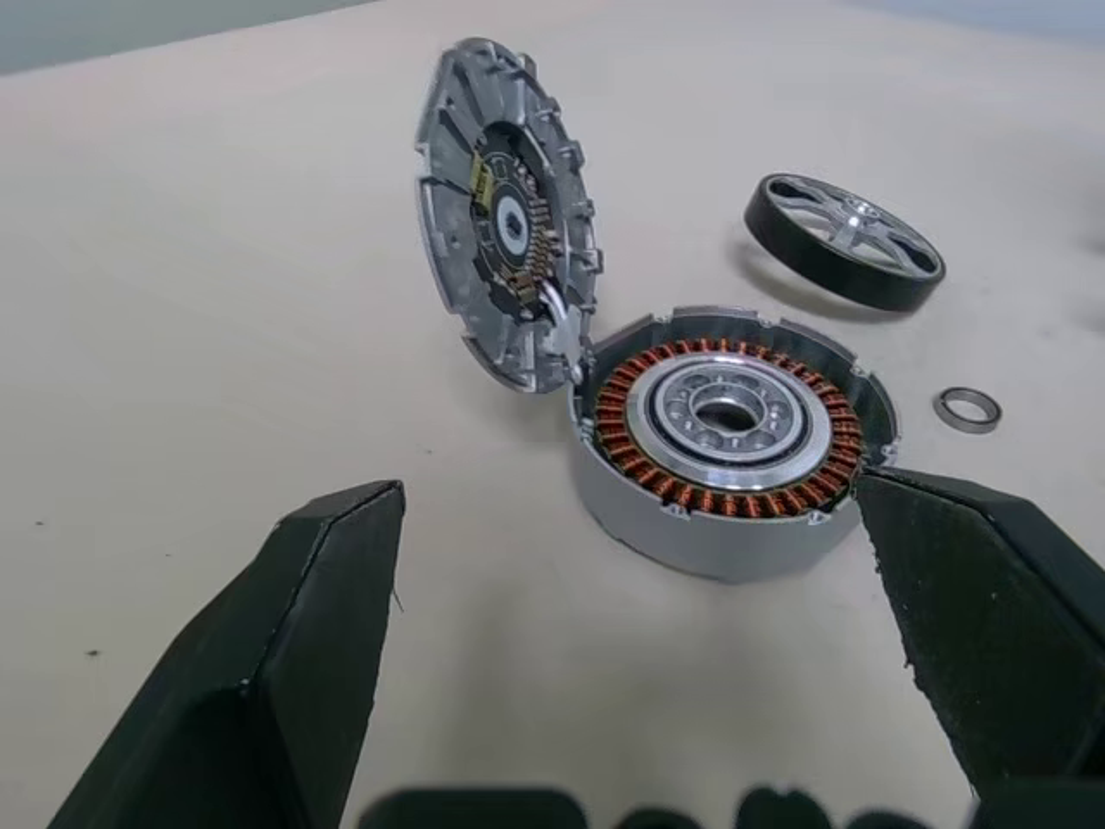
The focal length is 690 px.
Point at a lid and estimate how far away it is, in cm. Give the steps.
Position in the image: (505, 206)
Endpoints: (471, 38), (542, 390)
Span in pixels = sqrt((542 - 471)^2 + (390 - 38)^2) = 359 px
Real span ≈ 8.4 cm
Distance = focal length * real span / span in pixels = 690 * 8.4 / 359 = 16.1 cm
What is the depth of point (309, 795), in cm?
6.5
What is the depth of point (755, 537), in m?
0.16
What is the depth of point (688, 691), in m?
0.15
